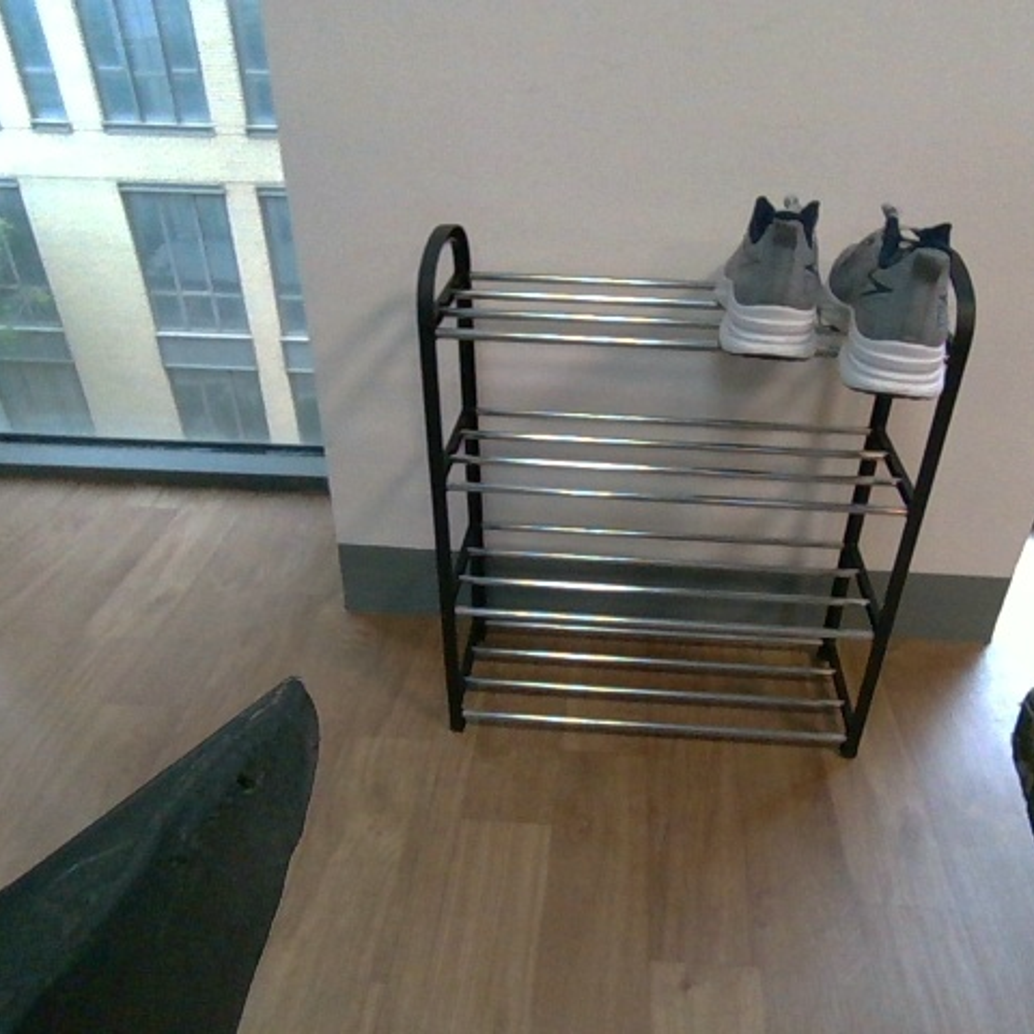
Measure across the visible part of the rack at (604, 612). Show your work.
Actual size ≈ 48.2 cm
Edge pixels: (432, 479), (924, 505)
Size in pixels = √((924 − 432)² + (505 − 479)²) = 493 px
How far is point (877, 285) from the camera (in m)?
0.667
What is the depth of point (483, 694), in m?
1.043
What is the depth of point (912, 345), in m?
0.669
